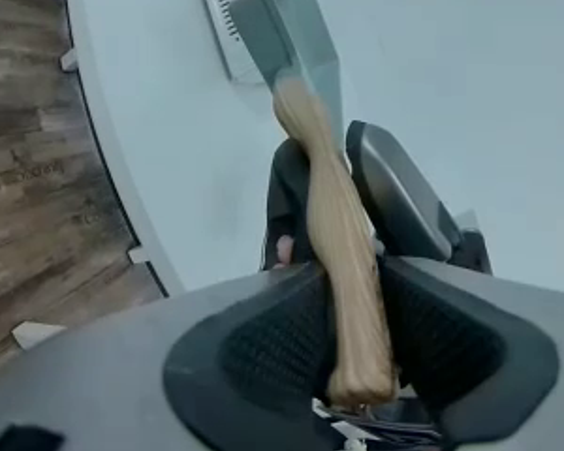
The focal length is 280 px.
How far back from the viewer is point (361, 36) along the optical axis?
0.619 meters

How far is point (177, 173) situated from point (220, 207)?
8.2cm

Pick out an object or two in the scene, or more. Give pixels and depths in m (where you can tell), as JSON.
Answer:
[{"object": "frying pan", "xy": [296, 29]}, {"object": "wooden handle", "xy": [331, 209], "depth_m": 0.106}, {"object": "white tabletop", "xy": [130, 77], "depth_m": 0.265}]

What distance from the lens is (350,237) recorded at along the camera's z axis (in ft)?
0.339

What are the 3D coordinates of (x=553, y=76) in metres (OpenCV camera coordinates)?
(0.772, -0.370, 0.497)

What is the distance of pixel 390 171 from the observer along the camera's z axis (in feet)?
0.375

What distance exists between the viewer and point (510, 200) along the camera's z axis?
2.272ft

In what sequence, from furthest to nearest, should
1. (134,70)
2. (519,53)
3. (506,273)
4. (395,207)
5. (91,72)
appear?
(506,273) > (519,53) > (134,70) > (91,72) > (395,207)

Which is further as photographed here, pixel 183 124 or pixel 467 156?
pixel 467 156

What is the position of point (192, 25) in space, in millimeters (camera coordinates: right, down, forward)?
(-161, -305, 382)

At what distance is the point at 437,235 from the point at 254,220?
1.142 ft

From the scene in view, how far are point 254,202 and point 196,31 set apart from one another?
29.7 centimetres

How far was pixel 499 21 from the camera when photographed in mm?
483

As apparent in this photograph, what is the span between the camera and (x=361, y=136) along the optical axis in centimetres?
11.2

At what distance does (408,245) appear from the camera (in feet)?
0.432

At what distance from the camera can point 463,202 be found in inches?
28.98

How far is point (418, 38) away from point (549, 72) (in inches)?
16.68

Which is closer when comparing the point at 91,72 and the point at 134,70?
the point at 91,72
